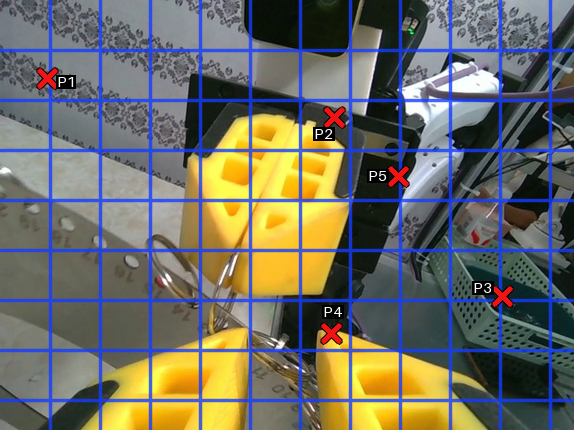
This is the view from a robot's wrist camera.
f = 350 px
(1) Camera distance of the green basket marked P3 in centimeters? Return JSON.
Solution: {"value_cm": 75.3}
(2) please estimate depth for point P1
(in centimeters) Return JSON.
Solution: {"value_cm": 71.2}
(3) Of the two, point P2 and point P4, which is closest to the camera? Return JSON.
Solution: {"value": "point P4"}
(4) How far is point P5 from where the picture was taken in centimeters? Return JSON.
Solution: {"value_cm": 15.6}
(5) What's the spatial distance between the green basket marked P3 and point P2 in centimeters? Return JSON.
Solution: {"value_cm": 79.7}
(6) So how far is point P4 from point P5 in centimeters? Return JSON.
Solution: {"value_cm": 9.2}
